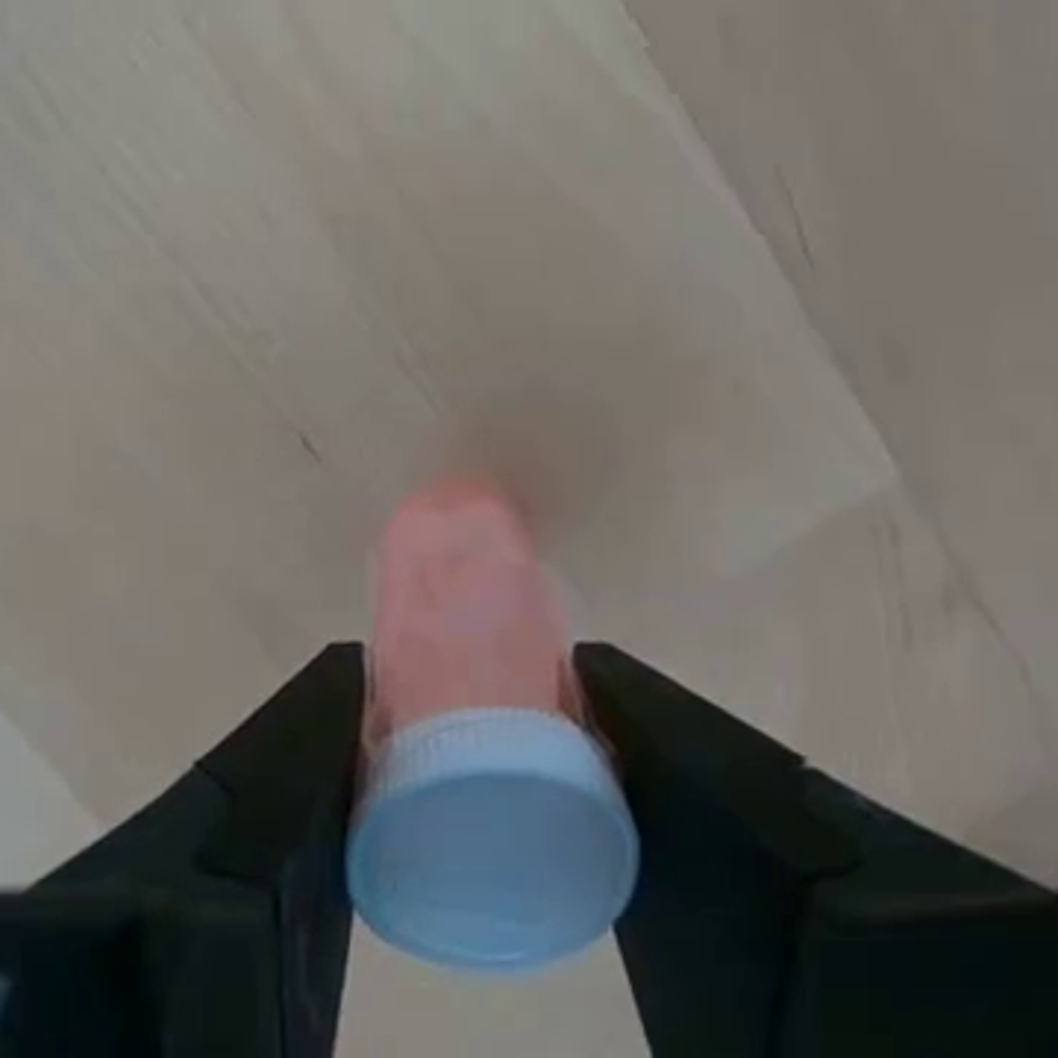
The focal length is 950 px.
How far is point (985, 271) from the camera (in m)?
0.12
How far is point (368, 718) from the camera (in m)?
0.09
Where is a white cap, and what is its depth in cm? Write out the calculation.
Position in the image: (492, 856)
Edge pixels: (351, 840), (636, 840)
Size in the image = 636 − 351 = 285 px
Real size ≈ 2.3 cm
Distance = focal length × real size / size in the image = 950 × 2.3 / 285 = 7.7 cm
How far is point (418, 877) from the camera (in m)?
0.08
